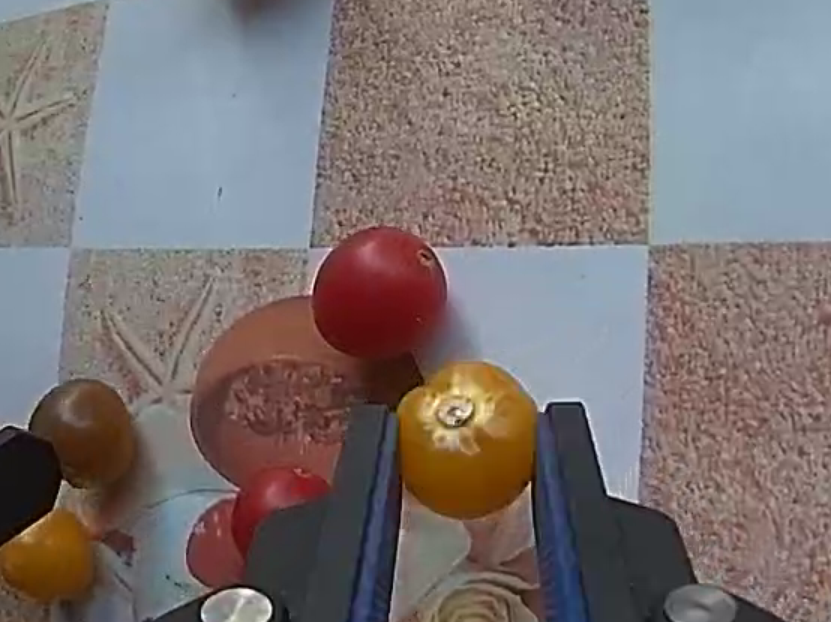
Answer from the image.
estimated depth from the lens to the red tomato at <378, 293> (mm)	151
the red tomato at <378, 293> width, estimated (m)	0.021
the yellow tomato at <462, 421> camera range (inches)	4.5
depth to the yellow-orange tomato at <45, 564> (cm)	16.9
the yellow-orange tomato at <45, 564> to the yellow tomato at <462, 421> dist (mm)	112
